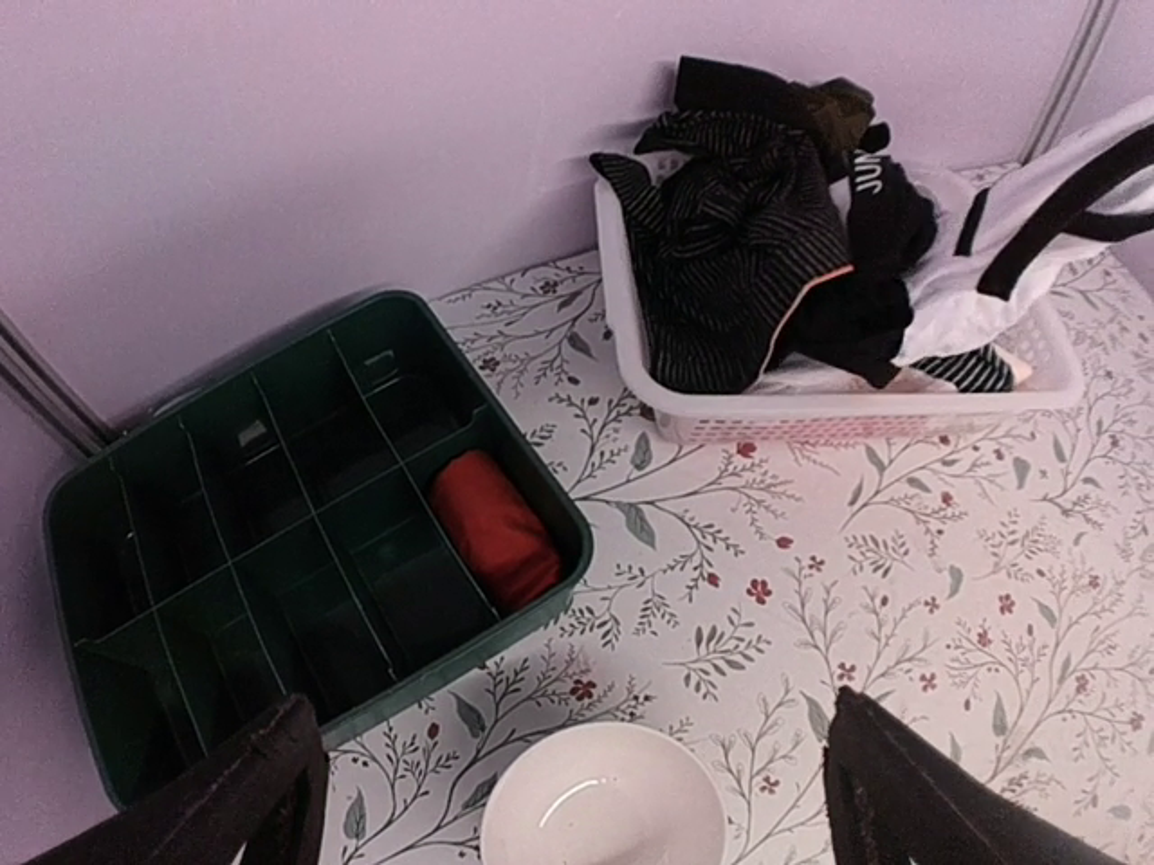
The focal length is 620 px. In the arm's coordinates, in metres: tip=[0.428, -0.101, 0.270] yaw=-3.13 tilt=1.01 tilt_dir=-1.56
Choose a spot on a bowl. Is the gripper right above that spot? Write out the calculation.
Bowl: pixel (603, 793)
Going straight down, the gripper lands at: (571, 761)
Gap right in the image ≈ 0.017 m
Gap up in the image ≈ -0.018 m
Image right, in the arm's axes = (cos(yaw), sin(yaw)) = (cos(-3.13), sin(-3.13)) = (-1.000, -0.012)
Image up, in the arm's axes = (-sin(yaw), cos(yaw)) = (0.012, -1.000)
Move = gap right · image right + gap up · image up = 0.017 · (-1.000, -0.012) + (-0.018) · (0.012, -1.000) = (-0.017, 0.018) m
New position = tip + move = (0.428, -0.101) + (-0.017, 0.018) = (0.411, -0.083) m
Distance to move = √((-0.017)² + 0.018²) = 0.025 m
Lined up (within 0.02 m)? 0.025 ≥ 0.02, so no
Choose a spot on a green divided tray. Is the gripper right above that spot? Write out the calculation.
Green divided tray: pixel (249, 554)
Going straight down, the gripper lands at: (571, 761)
Gap right in the image ≈ -0.185 m
Gap up in the image ≈ 0.099 m
Image right, in the arm's axes = (cos(yaw), sin(yaw)) = (cos(-3.13), sin(-3.13)) = (-1.000, -0.012)
Image up, in the arm's axes = (-sin(yaw), cos(yaw)) = (0.012, -1.000)
Move = gap right · image right + gap up · image up = -0.185 · (-1.000, -0.012) + 0.099 · (0.012, -1.000) = (0.186, -0.097) m
New position = tip + move = (0.428, -0.101) + (0.186, -0.097) = (0.614, -0.198) m
Distance to move = √(0.186² + (-0.097)²) = 0.210 m
Lined up (within 0.02 m)? 0.210 ≥ 0.02, so no
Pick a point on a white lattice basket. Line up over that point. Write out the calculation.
White lattice basket: pixel (747, 415)
Going straight down, the gripper lands at: (571, 761)
Gap right in the image ≈ 0.093 m
Gap up in the image ≈ 0.170 m
Image right, in the arm's axes = (cos(yaw), sin(yaw)) = (cos(-3.13), sin(-3.13)) = (-1.000, -0.012)
Image up, in the arm's axes = (-sin(yaw), cos(yaw)) = (0.012, -1.000)
Move = gap right · image right + gap up · image up = 0.093 · (-1.000, -0.012) + 0.170 · (0.012, -1.000) = (-0.091, -0.171) m
New position = tip + move = (0.428, -0.101) + (-0.091, -0.171) = (0.337, -0.272) m
Distance to move = √((-0.091)² + (-0.171)²) = 0.194 m
Already lined up (within 0.02 m)? 0.194 ≥ 0.02, so no
